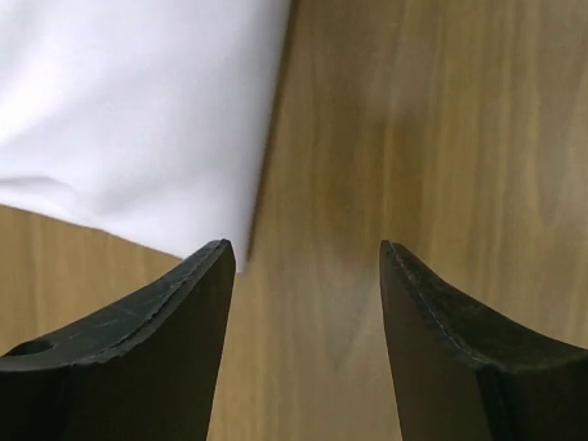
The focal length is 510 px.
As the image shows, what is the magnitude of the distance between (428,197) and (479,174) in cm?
1.8

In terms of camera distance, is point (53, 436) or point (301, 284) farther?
point (301, 284)

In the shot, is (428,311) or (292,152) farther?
(292,152)

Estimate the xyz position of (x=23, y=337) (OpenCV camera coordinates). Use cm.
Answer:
(-12.3, 5.3, 23.9)

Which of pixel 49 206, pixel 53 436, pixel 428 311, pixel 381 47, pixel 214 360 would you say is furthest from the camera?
pixel 49 206

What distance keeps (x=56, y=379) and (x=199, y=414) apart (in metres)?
0.07

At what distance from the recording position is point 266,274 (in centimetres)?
19.5

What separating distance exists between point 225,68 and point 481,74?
85 mm

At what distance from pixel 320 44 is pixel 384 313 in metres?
0.09

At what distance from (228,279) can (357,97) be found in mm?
73

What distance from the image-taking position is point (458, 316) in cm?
8.8

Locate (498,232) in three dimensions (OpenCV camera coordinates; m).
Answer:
(0.069, 0.004, 0.166)

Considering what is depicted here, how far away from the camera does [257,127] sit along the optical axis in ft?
0.58

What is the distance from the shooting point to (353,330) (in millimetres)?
191

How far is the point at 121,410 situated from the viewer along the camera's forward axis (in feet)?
0.24

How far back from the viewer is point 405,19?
0.513ft

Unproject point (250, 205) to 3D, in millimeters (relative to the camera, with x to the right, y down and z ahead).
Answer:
(-16, -6, 188)

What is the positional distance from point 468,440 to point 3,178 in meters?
0.20

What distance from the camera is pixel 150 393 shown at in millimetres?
84

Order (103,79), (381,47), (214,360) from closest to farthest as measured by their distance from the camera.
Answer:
(214,360) < (381,47) < (103,79)

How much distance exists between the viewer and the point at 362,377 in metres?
0.20

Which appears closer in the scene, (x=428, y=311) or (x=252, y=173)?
(x=428, y=311)

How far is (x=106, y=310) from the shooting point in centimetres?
9.7
